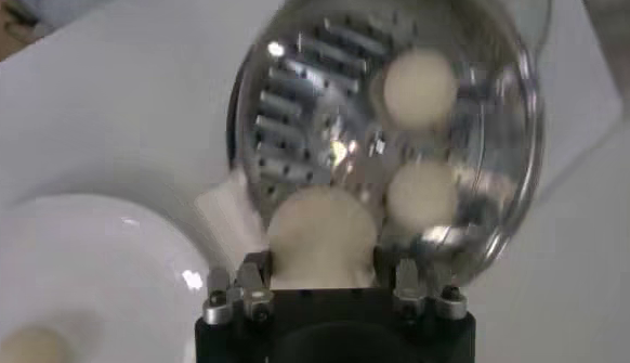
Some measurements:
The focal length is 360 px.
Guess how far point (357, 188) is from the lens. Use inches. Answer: The depth is 14.5 inches.
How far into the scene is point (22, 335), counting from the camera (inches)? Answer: Roughly 16.2 inches.
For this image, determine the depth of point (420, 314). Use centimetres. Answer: Maybe 15.4 centimetres.
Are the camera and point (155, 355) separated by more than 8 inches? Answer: yes
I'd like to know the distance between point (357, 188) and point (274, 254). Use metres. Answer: Close to 0.155 metres.
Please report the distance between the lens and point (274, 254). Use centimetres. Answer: It's 23.7 centimetres away.
